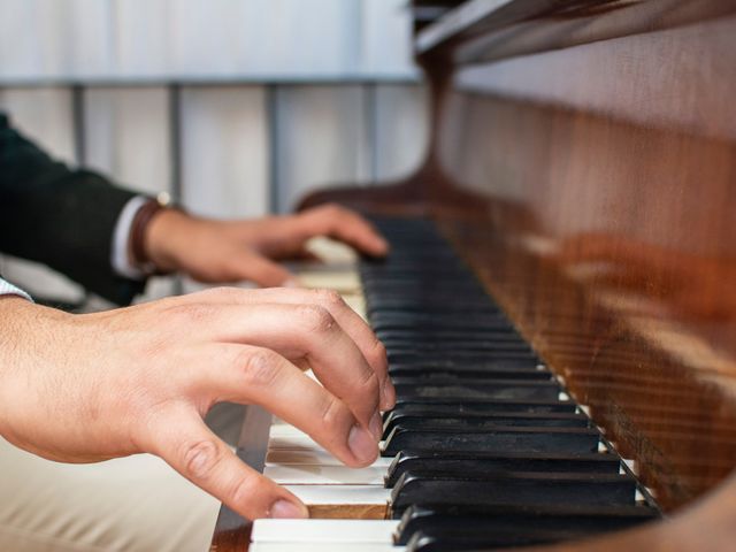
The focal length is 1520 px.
Q: the black piano key seen at (521, 518), width
A: 0.4 in
Q: Farther one, the black piano key seen at (521, 518) or the white shirt cuff seen at (124, 239)?
A: the white shirt cuff
Q: What is the longest dimension of the black piano key seen at (521, 518)?
A: 3.9 in
